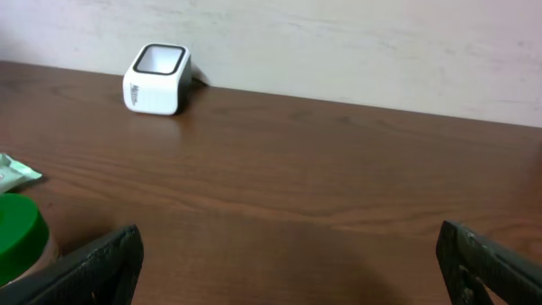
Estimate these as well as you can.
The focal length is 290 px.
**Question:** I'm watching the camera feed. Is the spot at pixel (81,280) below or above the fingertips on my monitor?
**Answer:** The spot at pixel (81,280) appears below the fingertips in the image.

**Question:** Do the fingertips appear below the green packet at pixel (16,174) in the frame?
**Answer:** Yes.

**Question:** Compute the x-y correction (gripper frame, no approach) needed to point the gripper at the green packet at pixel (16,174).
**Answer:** It's 291 mm left and 90 mm down in the gripper's frame.

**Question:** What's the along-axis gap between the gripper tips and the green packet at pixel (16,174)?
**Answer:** About 195 mm.

